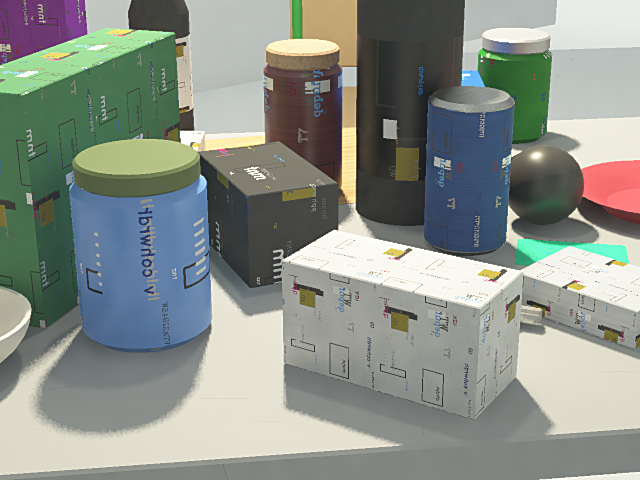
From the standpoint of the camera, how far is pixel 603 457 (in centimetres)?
64.2

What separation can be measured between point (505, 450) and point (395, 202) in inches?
13.44

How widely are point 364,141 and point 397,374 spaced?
0.314 m

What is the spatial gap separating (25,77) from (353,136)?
502 millimetres

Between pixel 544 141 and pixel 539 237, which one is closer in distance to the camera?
pixel 539 237

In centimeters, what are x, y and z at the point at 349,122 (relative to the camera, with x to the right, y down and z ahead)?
(7.2, -28.9, 275.3)

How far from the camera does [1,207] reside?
2.421 feet

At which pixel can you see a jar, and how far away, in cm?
(519, 76), 113.1 cm

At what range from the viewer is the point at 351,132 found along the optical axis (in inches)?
47.40

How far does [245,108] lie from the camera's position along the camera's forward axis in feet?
15.289

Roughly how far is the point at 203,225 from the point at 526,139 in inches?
20.79

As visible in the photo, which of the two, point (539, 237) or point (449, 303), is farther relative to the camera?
point (539, 237)

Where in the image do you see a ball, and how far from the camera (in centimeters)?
(545,184), 90.4 centimeters

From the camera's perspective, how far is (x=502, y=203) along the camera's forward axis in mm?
872

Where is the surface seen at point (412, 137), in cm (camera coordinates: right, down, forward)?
(7.5, -8.4, 91.3)

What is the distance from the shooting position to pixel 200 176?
732mm

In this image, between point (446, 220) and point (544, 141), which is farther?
point (544, 141)

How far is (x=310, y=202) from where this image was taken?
0.819 meters

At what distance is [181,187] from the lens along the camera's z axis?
701 millimetres
